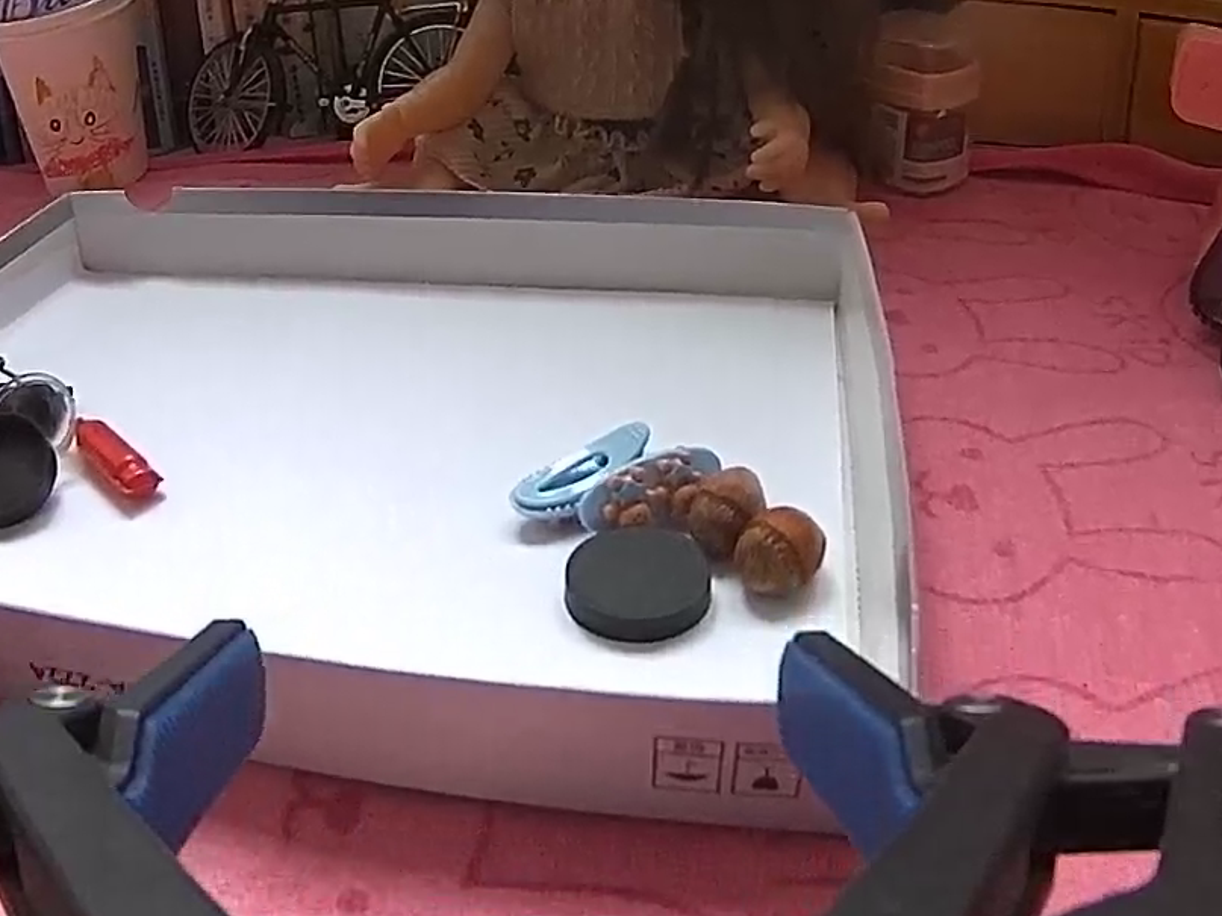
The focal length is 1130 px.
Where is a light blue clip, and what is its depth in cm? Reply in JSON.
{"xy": [548, 495], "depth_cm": 27.4}
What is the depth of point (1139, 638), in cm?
22.8
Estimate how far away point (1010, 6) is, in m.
0.47
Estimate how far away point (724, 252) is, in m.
0.38
